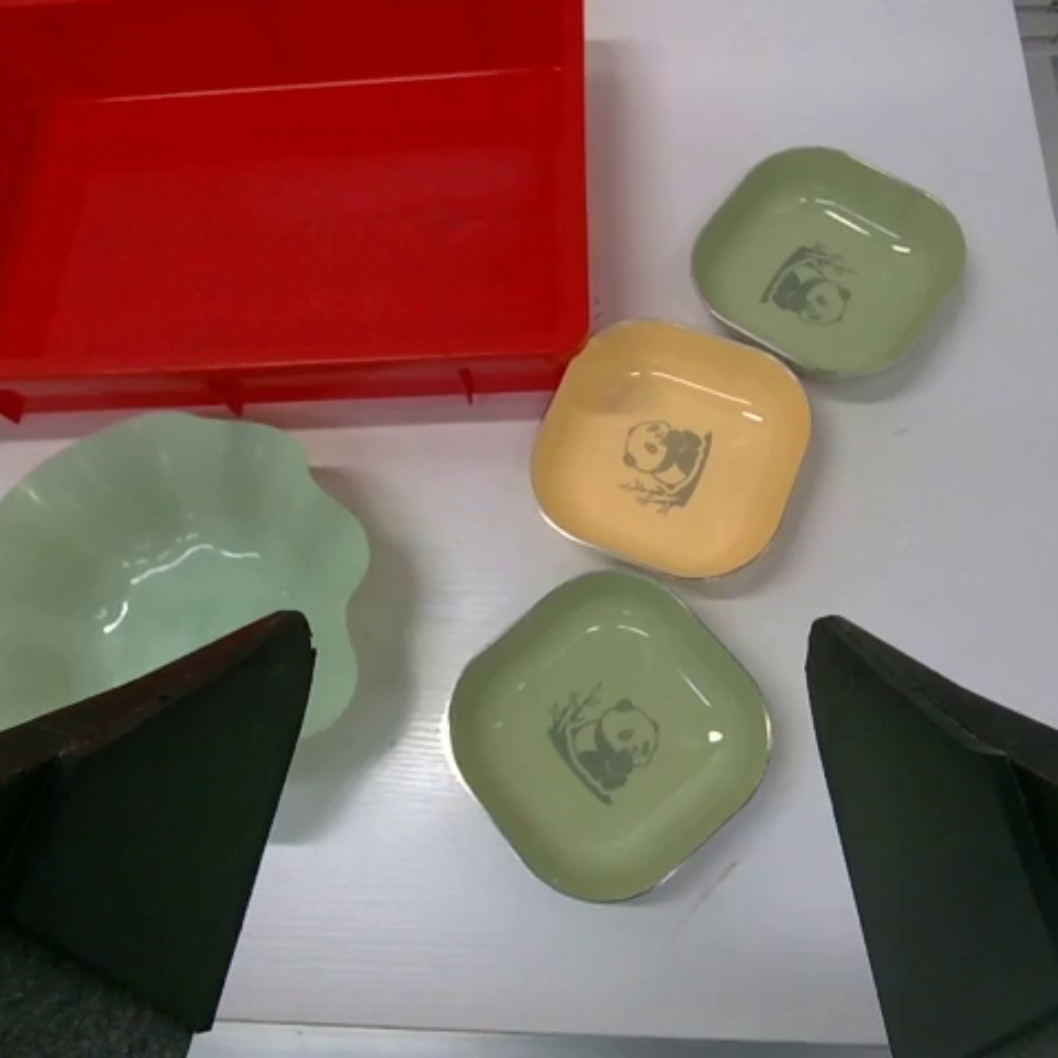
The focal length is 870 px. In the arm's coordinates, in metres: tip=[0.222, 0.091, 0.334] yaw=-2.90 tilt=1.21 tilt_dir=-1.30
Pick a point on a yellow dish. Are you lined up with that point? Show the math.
Yellow dish: at (673, 435)
Spot straight below the gripper: (633, 763)
Gap right in the picture ~ 0.026 m
Gap up in the picture ~ 0.187 m
Picture right, in the arm's axes = (cos(yaw), sin(yaw)) = (cos(-2.90), sin(-2.90)) = (-0.971, -0.239)
Picture up, in the arm's axes = (-sin(yaw), cos(yaw)) = (0.239, -0.971)
Move = gap right * picture right + gap up * picture up = 0.026 * (-0.971, -0.239) + 0.187 * (0.239, -0.971) = (0.019, -0.188) m
New position = tip + move = (0.222, 0.091) + (0.019, -0.188) = (0.241, -0.097) m
Distance to move = sqrt(0.019**2 + (-0.188)**2) = 0.189 m
Lined up (within 0.02 m)? 0.189 >= 0.02, so no
